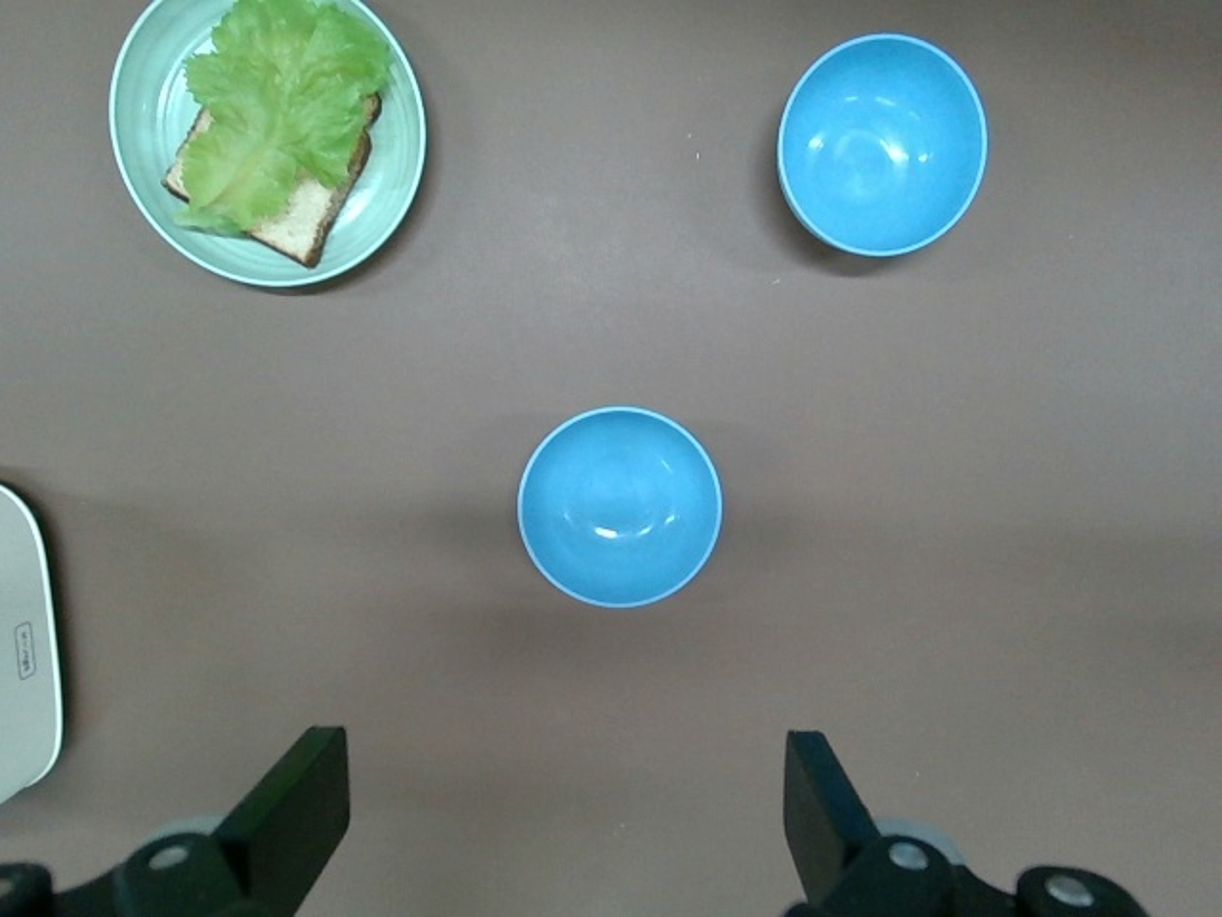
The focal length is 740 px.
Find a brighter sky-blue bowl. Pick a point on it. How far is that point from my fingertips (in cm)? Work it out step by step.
Where the fingertips would meet: at (570, 746), depth ≈ 16.4 cm
Brighter sky-blue bowl: at (883, 144), depth ≈ 50.1 cm
Forward = object depth - fingertip depth = 50.1 - 16.4 = 33.7 cm
Right of the fingertips ≈ 19.2 cm
Down from the fingertips ≈ -28.2 cm
Total distance = sqrt(forward^2 + right^2 + down^2) = sqrt(33.7^2 + 19.2^2 + (-28.2)^2) = 48.0 cm
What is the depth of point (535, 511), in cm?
50.7
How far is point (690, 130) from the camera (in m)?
0.502
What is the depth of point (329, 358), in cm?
51.6
